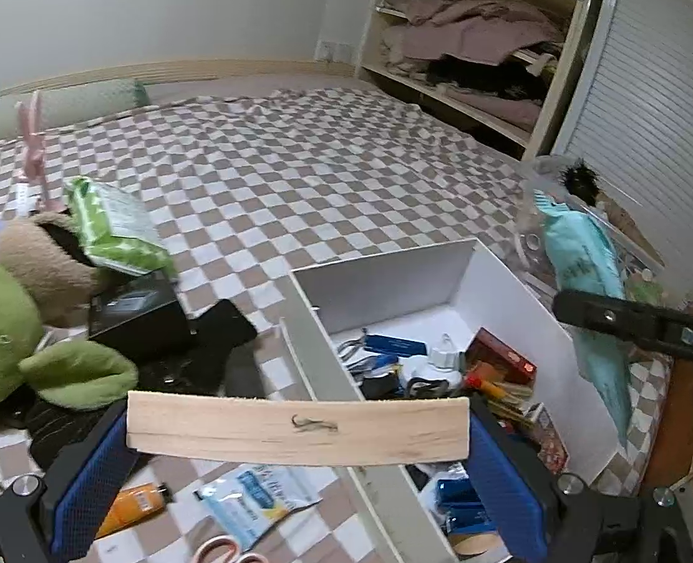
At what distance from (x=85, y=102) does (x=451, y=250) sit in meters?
0.948

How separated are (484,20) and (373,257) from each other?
1123mm

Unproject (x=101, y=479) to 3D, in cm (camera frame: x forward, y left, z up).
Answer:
(7.2, 6.0, -5.0)

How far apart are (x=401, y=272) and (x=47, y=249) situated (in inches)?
15.56

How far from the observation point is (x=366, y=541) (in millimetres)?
288

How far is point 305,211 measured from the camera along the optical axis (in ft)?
2.133

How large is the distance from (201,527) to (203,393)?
130 millimetres

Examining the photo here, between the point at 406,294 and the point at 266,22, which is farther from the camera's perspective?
the point at 266,22

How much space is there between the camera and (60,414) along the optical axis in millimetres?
271

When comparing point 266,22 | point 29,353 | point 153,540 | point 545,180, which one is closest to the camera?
point 153,540

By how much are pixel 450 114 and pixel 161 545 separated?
147.6 centimetres

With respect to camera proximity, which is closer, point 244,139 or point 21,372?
point 21,372

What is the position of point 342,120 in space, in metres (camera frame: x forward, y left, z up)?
(1.035, 0.002, 0.463)

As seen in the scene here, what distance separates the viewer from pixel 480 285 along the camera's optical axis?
1.586ft

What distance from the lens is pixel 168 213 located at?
561 millimetres

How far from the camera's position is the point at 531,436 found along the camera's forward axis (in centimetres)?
33.3

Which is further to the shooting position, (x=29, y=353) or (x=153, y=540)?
(x=29, y=353)

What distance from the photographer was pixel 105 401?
0.280m

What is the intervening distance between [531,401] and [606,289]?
0.309m

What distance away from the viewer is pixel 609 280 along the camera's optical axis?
169 mm

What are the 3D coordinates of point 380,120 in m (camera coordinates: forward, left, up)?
(1.105, -0.116, 0.494)

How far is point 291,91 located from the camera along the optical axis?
3.669ft

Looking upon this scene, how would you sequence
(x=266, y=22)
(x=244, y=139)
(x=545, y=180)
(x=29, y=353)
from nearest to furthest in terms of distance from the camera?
(x=29, y=353)
(x=545, y=180)
(x=244, y=139)
(x=266, y=22)
